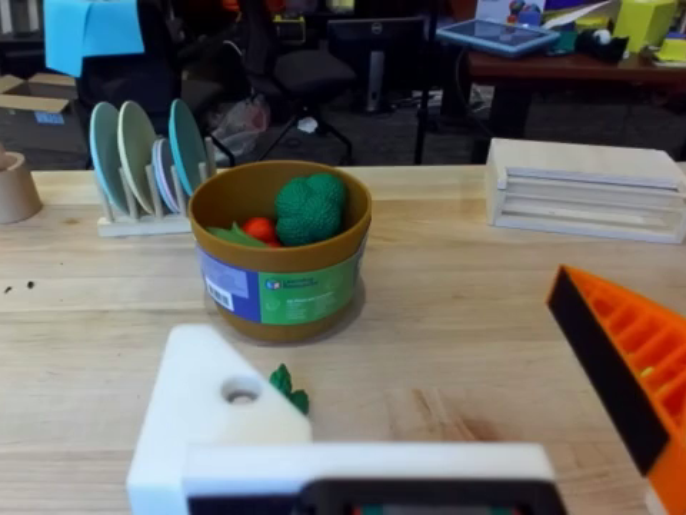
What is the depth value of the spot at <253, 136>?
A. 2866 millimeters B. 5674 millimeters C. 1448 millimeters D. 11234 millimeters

A

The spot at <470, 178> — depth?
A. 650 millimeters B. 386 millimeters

A

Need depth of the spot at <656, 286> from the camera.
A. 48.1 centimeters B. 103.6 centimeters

A

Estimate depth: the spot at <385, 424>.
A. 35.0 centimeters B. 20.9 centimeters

A

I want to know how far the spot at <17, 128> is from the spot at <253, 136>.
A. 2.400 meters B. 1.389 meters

B

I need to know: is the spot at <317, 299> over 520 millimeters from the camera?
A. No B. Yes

A

